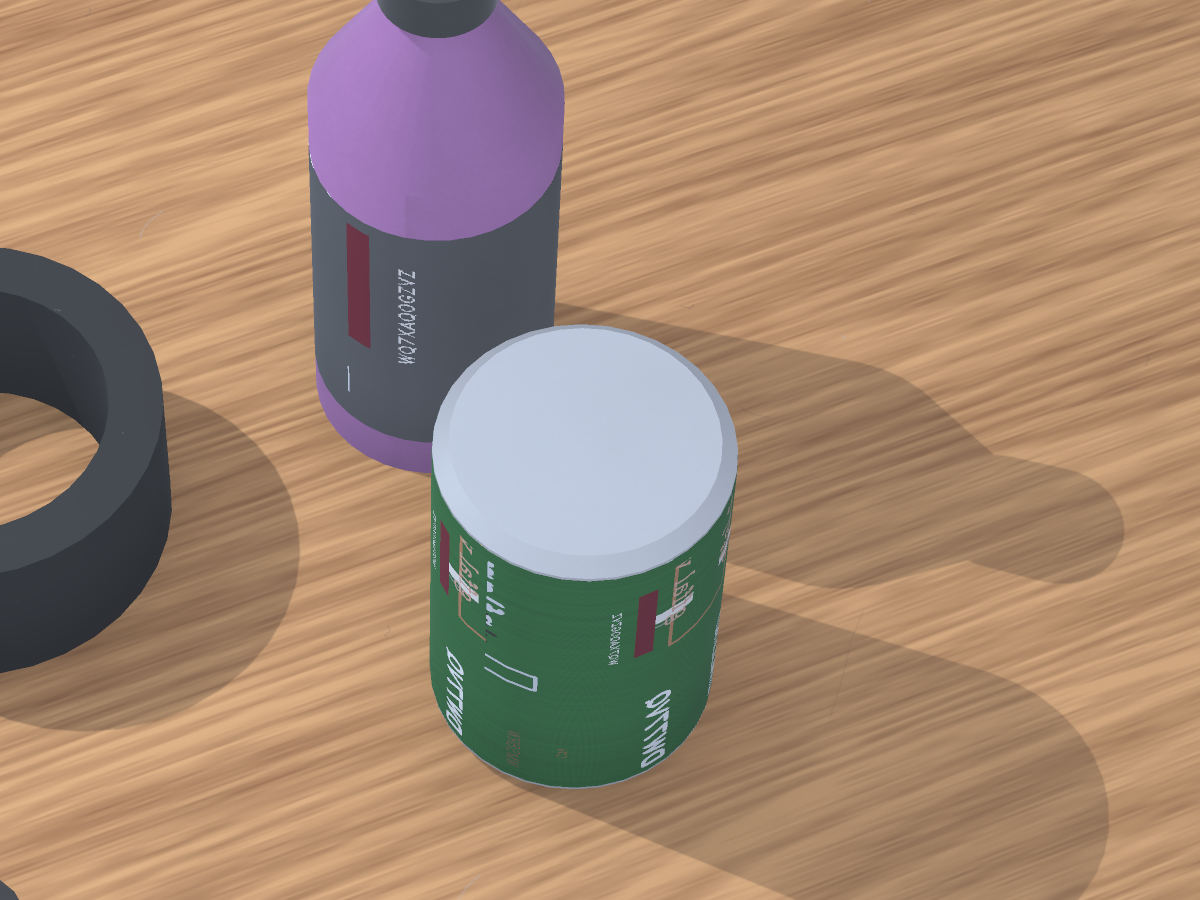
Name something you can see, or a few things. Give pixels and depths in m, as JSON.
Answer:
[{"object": "can", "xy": [578, 553], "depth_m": 0.976}]

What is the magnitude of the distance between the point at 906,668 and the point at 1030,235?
5.88 inches

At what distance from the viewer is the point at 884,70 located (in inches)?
47.34

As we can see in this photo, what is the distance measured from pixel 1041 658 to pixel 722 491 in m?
0.143

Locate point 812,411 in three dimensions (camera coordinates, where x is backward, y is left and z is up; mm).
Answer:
(-1134, -58, 11)

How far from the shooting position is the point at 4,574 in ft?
3.413

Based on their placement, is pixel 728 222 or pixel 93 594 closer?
pixel 93 594

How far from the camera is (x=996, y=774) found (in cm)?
107.3

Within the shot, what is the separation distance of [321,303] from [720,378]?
121 mm

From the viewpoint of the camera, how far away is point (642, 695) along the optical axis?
1.029 m

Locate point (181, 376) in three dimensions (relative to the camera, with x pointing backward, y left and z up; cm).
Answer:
(-113.3, 11.5, 2.0)

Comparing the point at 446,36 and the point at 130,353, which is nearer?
the point at 446,36

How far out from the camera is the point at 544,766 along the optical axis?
1053 millimetres

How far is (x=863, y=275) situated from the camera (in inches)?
45.70

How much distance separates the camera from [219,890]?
104.5 centimetres

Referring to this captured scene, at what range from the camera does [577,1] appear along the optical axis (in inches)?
47.73

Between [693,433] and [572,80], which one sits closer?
[693,433]

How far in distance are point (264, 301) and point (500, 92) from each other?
6.33 inches
